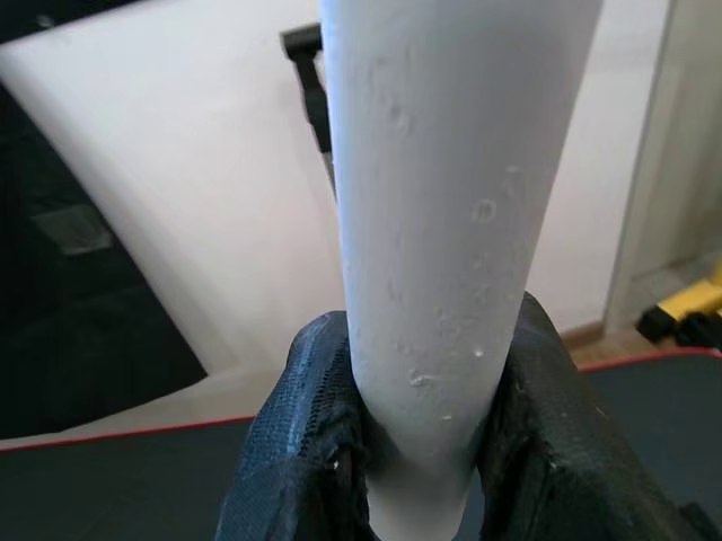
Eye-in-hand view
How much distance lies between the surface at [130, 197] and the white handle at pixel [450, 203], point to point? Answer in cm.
55.5

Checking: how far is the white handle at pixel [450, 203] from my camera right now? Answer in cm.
5.6

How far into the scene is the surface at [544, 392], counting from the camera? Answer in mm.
63

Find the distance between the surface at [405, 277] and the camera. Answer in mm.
57

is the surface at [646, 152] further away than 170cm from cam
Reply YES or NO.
NO

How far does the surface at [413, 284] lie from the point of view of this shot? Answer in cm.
5.7

